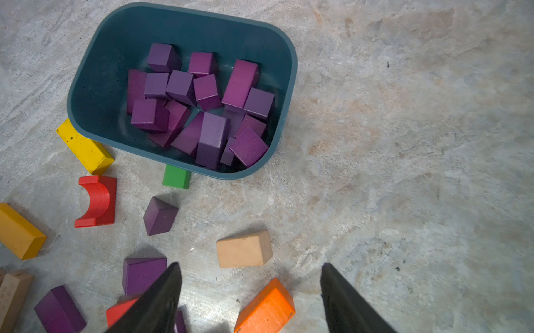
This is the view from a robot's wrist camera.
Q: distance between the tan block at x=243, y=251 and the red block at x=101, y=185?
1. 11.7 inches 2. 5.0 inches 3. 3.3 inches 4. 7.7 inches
4

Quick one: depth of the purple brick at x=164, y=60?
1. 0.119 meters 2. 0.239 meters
2

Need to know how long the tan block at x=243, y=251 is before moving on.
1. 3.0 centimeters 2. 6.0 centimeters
2

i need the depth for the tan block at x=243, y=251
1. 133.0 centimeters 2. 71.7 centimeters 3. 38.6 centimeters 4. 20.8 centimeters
4

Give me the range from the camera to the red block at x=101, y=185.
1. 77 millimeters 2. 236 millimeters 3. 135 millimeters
2

